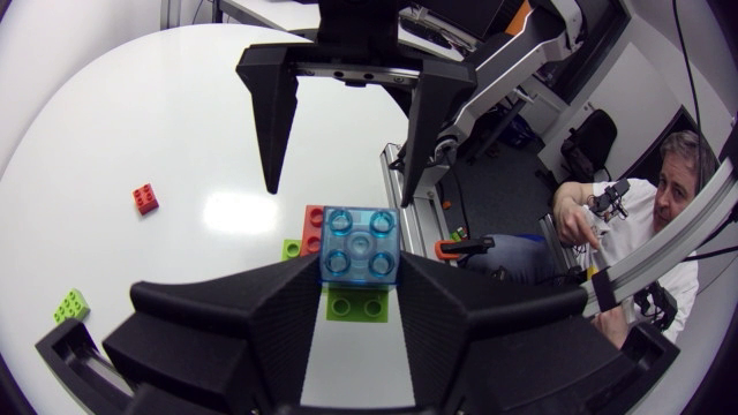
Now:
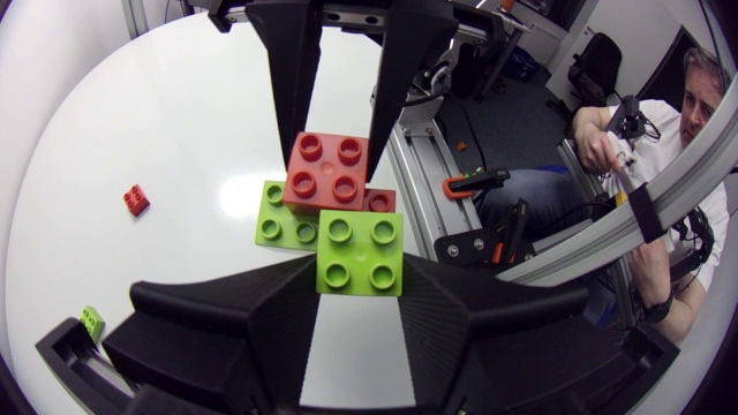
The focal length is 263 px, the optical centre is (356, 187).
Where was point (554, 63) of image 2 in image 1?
[549, 135]
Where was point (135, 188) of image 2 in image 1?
[147, 187]
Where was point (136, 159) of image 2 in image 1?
[150, 157]
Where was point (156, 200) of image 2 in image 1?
[165, 202]
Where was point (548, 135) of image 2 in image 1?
[532, 204]
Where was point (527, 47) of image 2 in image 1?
[526, 116]
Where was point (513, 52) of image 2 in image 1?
[513, 119]
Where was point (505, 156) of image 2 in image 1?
[487, 219]
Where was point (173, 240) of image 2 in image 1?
[178, 247]
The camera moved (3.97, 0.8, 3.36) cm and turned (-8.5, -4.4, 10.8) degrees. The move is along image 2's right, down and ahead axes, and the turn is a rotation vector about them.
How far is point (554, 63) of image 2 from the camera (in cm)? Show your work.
Match in image 1: (549, 135)
Lens distortion: too large to triangulate
Depth ≈ 241.8 cm
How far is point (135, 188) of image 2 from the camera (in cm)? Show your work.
Match in image 1: (147, 187)
Lens distortion: too large to triangulate
Depth ≈ 26.6 cm
